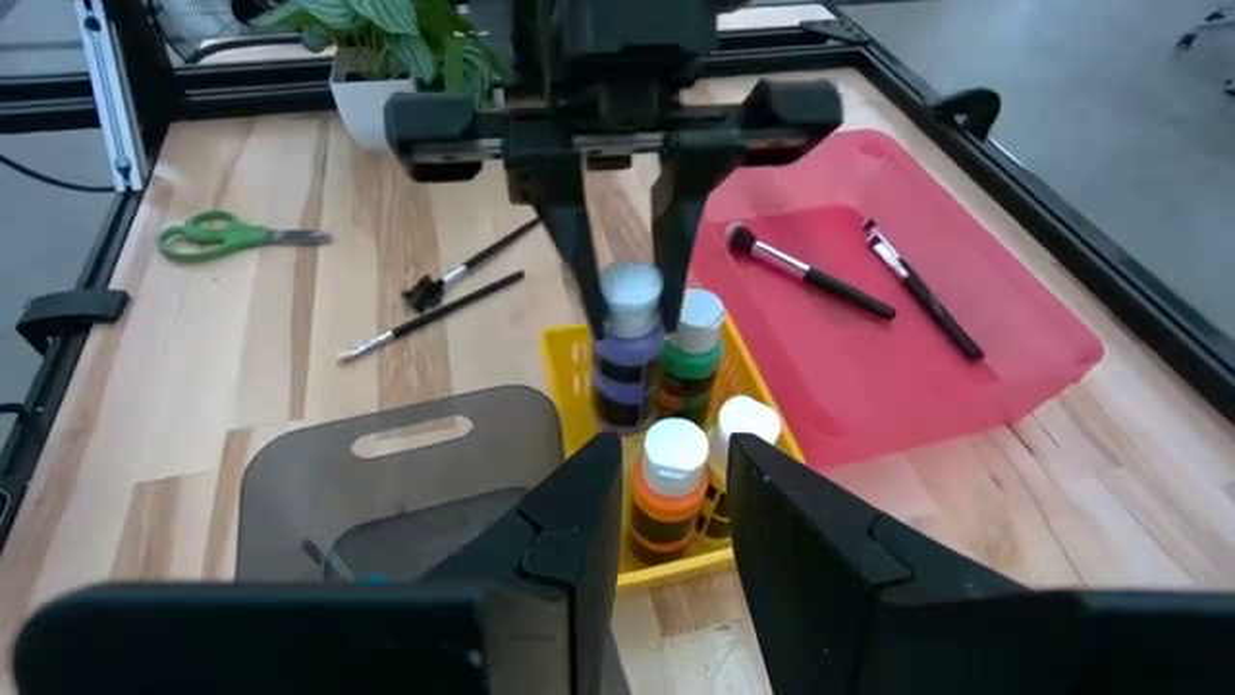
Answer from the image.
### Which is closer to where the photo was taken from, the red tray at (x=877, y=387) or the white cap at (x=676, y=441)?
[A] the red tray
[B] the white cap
B

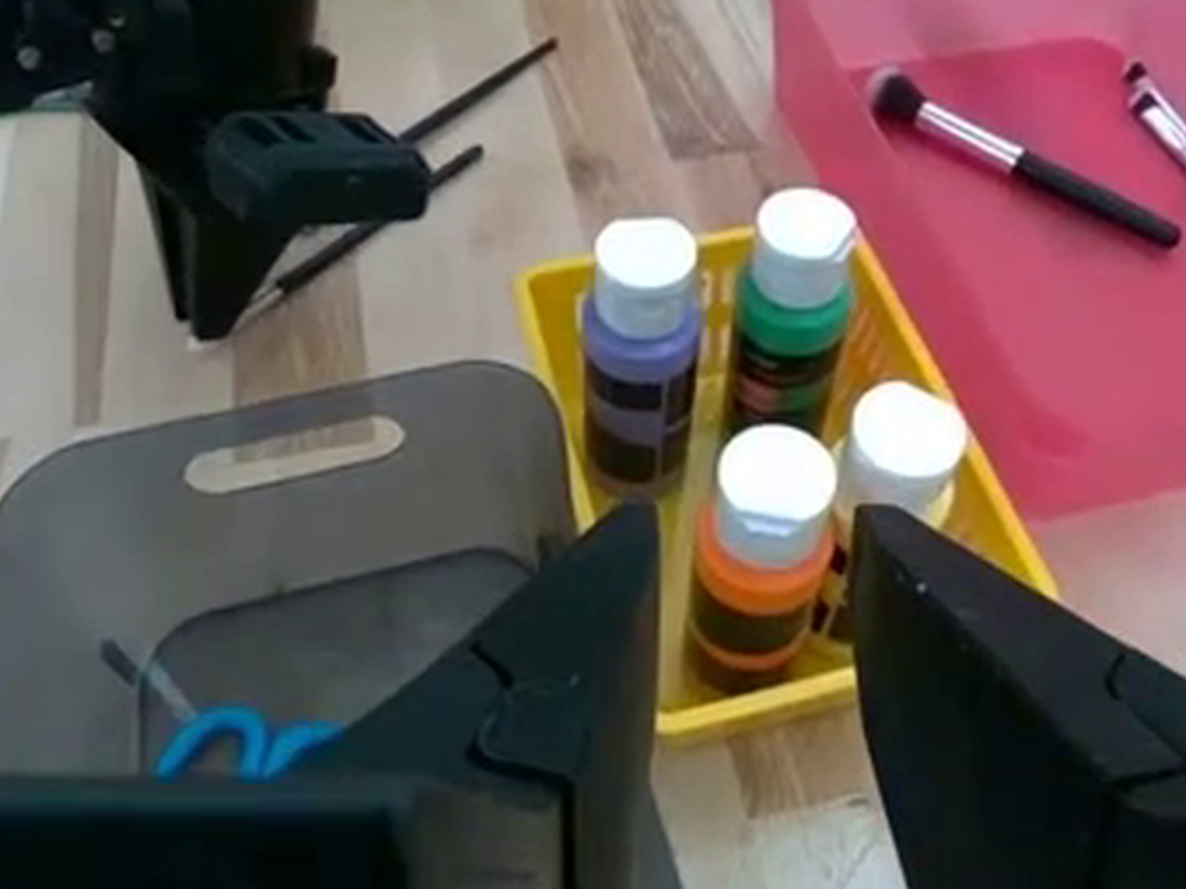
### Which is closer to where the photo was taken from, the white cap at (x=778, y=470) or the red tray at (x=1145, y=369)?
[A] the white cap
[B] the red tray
A

